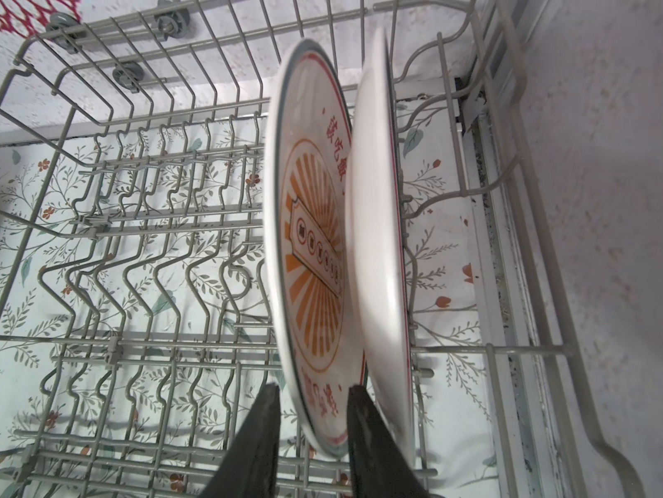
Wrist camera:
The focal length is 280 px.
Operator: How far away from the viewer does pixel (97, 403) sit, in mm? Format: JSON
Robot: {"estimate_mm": 236}
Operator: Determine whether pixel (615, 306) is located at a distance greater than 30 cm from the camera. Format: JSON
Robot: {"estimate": false}
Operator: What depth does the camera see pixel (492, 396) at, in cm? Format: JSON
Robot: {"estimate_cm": 20.5}
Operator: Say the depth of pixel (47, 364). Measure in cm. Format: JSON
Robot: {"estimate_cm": 25.5}
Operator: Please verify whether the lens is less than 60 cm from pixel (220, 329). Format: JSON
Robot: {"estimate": true}
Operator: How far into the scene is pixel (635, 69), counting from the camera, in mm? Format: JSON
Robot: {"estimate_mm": 161}
